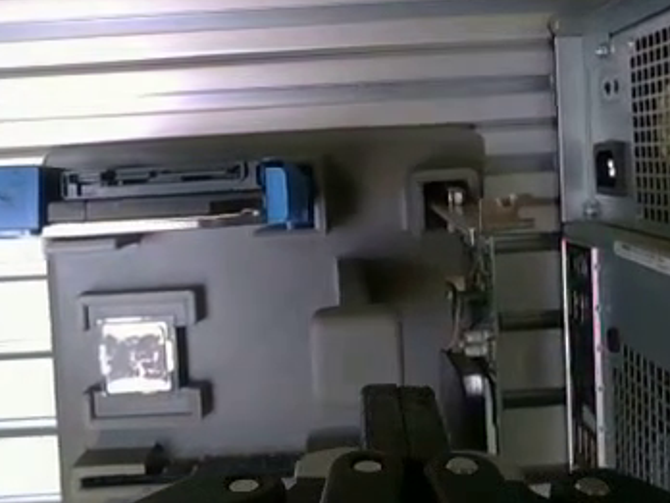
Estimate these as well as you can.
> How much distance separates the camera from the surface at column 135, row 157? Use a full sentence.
From where the picture was taken, the surface at column 135, row 157 is about 0.371 m away.
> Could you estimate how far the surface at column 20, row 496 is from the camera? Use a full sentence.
From the lens, the surface at column 20, row 496 is about 0.396 m away.
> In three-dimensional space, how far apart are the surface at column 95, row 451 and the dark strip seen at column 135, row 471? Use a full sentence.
As the crow flies, the surface at column 95, row 451 to the dark strip seen at column 135, row 471 is 0.030 m.
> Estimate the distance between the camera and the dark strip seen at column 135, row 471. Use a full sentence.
Seen from the camera, the dark strip seen at column 135, row 471 lies at a depth of 0.364 m.
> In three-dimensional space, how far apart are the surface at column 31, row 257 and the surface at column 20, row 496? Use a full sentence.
Between the surface at column 31, row 257 and the surface at column 20, row 496, the distance is 0.121 m.
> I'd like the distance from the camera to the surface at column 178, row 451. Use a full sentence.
The estimated depth of the surface at column 178, row 451 from the camera is 0.385 m.
